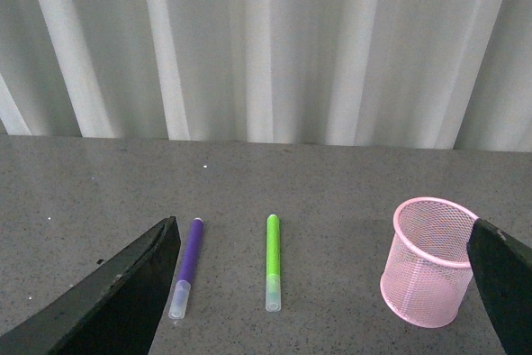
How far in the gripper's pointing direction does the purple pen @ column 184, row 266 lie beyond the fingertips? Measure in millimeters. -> 210
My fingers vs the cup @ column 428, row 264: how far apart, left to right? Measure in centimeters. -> 11.4 to the right
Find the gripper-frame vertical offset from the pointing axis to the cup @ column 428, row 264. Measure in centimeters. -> 16.8 down
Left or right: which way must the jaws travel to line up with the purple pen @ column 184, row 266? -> left
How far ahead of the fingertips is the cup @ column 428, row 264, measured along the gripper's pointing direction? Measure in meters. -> 0.146
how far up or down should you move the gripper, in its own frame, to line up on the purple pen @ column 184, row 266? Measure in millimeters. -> 237 down
